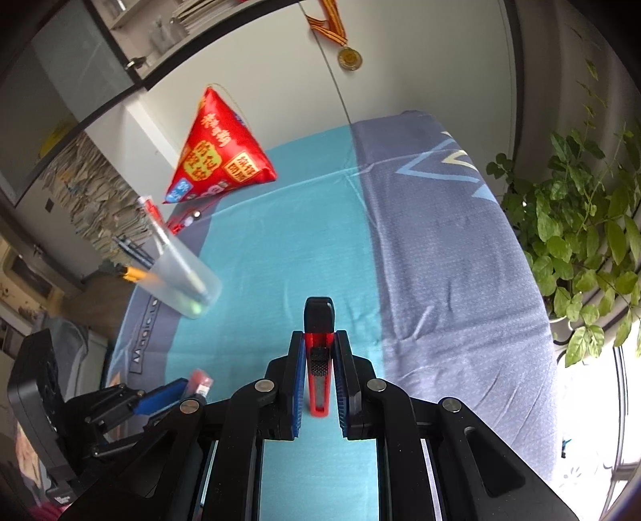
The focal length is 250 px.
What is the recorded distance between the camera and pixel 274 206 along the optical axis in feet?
1.102

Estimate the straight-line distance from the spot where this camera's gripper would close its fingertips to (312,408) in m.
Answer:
0.069

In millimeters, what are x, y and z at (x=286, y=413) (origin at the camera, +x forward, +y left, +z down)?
(70, 10, 45)

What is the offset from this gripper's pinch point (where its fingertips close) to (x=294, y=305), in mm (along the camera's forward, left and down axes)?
(106, 23, -6)

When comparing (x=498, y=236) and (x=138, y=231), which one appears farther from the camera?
(x=138, y=231)

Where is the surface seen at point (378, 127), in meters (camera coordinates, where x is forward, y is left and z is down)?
(0.370, -0.106, -0.257)

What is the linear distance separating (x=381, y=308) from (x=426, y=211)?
120 mm

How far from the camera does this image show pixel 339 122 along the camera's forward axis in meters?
0.586

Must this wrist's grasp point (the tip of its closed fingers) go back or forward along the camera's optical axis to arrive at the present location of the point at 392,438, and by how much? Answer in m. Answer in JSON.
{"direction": "back", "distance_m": 0.076}

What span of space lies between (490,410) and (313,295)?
18.5 centimetres

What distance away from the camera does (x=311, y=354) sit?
11.5 cm

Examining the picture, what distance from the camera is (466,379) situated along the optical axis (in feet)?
0.471

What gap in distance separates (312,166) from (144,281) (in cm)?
28.8

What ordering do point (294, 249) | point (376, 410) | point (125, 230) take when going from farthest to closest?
point (125, 230) > point (294, 249) > point (376, 410)

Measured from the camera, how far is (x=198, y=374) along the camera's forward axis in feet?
0.602

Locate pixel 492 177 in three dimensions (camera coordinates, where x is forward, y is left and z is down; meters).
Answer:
(0.656, -0.612, -0.336)

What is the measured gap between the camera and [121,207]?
2.846 ft

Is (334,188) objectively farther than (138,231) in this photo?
No

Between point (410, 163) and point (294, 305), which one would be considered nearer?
point (294, 305)

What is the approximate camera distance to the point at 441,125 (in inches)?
12.68

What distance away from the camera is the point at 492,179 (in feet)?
2.171

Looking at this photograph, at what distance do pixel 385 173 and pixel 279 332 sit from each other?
9.09 inches

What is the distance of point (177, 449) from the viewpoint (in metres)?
0.046

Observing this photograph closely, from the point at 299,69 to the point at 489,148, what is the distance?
0.615m

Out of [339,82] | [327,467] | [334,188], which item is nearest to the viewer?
[327,467]

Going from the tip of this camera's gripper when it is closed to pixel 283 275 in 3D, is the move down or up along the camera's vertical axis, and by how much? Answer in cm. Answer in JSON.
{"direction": "up", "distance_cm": 3.4}

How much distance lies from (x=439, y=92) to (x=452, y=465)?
2.422ft
